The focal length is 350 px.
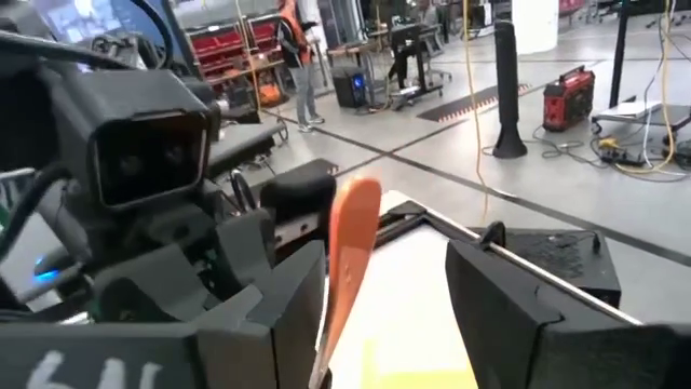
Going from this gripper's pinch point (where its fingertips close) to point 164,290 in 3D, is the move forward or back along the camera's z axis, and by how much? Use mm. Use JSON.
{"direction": "forward", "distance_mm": 26}

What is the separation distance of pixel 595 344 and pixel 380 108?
4754mm

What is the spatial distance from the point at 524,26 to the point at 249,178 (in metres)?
4.135

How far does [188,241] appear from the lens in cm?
15.4

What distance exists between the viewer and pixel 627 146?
2.423 meters

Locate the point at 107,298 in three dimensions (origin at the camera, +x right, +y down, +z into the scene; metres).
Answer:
(-0.092, 0.038, 0.131)

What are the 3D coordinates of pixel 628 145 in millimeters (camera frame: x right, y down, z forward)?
(1957, -366, 2433)

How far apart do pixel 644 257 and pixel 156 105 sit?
81.48 inches

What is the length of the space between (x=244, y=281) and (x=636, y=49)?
550.2 centimetres

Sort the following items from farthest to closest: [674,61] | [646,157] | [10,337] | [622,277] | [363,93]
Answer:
[363,93] > [674,61] > [646,157] > [622,277] > [10,337]

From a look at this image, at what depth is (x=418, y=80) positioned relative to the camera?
464.4 cm

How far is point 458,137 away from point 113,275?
3373mm

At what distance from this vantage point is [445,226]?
26.32 inches

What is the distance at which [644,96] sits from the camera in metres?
2.855

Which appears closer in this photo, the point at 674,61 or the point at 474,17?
the point at 674,61

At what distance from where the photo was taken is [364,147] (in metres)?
3.524

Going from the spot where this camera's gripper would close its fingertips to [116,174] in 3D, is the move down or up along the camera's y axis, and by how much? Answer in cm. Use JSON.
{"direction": "up", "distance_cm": 2.8}

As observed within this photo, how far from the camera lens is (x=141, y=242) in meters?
0.150

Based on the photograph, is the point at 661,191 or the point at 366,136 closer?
the point at 661,191

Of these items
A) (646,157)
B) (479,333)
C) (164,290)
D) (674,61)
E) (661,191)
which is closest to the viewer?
(479,333)

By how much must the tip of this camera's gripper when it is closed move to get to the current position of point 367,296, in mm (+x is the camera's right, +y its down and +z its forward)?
(18, 143, 465)

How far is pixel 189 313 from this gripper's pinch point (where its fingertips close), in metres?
0.081

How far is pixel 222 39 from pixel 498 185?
4.554m

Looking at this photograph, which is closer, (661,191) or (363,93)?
(661,191)

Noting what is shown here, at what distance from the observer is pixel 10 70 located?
14.7cm

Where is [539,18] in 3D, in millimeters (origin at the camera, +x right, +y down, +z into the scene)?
(2517, -2373, 4614)

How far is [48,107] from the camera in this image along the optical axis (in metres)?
0.158
